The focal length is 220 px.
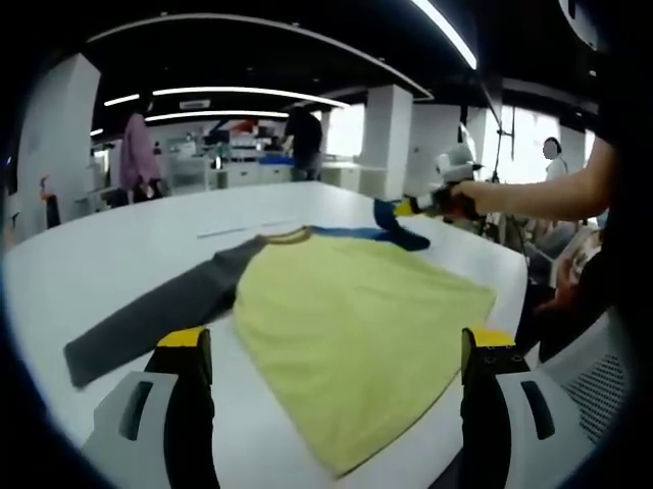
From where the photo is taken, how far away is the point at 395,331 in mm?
234

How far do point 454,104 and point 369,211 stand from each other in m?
4.724

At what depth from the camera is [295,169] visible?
2516 mm

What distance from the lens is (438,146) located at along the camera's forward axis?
161.60 inches

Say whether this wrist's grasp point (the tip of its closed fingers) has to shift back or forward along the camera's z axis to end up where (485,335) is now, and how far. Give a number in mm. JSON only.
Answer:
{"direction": "back", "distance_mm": 43}

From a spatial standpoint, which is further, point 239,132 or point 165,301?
point 239,132

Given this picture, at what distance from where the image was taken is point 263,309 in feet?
0.822

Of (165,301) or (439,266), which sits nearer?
(165,301)

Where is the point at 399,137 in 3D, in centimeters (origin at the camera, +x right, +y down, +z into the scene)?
(133.6, -215.5, 401.2)

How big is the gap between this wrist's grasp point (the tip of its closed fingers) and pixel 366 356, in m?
0.108

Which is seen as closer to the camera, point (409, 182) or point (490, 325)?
point (490, 325)

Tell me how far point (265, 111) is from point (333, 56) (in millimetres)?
2898

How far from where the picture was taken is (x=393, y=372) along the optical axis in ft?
0.588

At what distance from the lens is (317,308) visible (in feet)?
0.869

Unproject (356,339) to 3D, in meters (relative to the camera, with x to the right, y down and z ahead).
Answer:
(0.024, 0.110, 0.221)

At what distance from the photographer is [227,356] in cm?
18.1

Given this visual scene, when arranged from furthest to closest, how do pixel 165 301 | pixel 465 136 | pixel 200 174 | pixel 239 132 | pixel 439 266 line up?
pixel 239 132 > pixel 200 174 > pixel 465 136 > pixel 439 266 > pixel 165 301

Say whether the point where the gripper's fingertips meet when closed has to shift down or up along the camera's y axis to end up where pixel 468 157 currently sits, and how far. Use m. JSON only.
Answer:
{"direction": "up", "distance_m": 0.202}

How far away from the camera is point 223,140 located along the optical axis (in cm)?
457.4

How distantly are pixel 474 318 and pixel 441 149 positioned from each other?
191.19 inches

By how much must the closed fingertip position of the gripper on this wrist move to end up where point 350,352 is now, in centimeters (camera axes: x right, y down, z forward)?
(1.8, 6.6, 7.8)

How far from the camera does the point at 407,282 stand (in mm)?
334

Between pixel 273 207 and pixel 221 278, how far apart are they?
444 mm

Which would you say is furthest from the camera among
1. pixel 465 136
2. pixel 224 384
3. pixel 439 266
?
pixel 465 136

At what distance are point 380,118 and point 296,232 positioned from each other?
4403 millimetres

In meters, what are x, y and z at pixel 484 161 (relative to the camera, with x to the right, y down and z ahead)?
(3.029, -1.609, 3.433)

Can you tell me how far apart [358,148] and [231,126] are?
3340 millimetres
